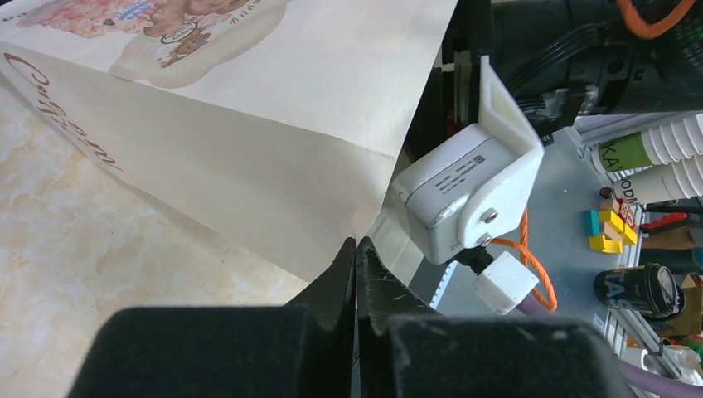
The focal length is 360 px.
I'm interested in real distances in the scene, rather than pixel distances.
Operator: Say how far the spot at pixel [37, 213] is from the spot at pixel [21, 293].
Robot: 2.3 inches
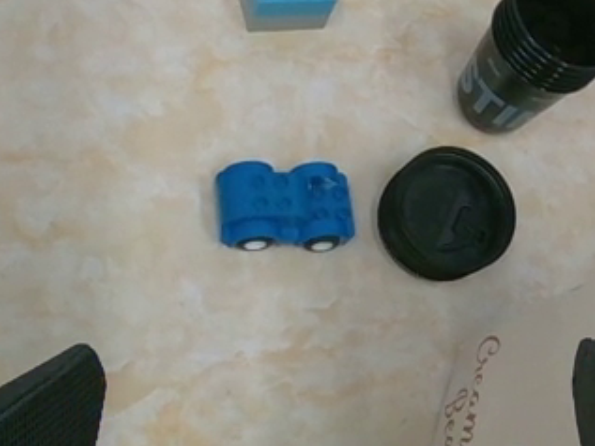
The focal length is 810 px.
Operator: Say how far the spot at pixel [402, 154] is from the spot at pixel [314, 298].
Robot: 5.7 inches
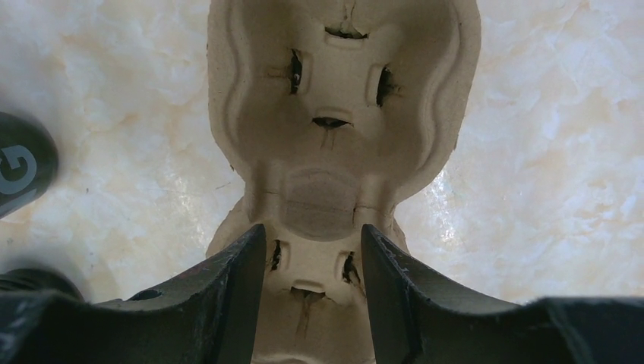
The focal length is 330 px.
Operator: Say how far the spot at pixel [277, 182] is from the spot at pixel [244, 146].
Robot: 0.9 inches
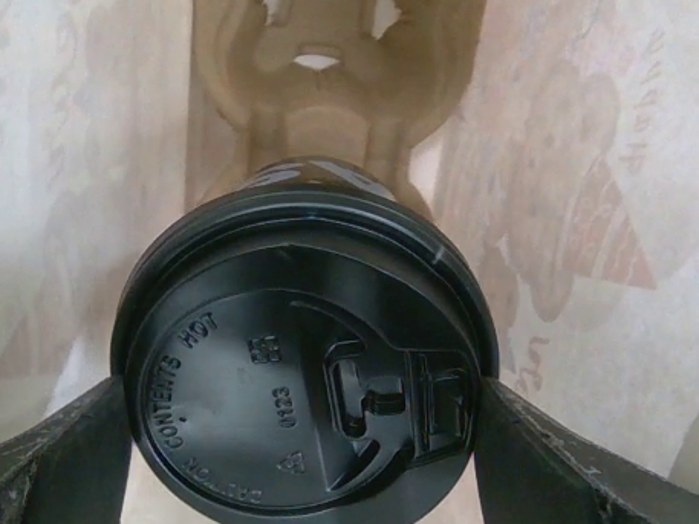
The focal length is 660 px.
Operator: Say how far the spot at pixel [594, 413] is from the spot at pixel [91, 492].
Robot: 6.3 inches
